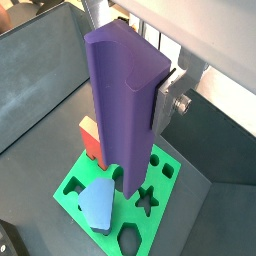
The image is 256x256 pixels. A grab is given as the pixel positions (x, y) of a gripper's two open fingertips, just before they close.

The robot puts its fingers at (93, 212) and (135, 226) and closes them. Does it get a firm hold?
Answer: No

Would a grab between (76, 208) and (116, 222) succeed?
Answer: Yes

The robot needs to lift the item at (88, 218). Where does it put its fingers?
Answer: [[78, 220], [121, 189]]

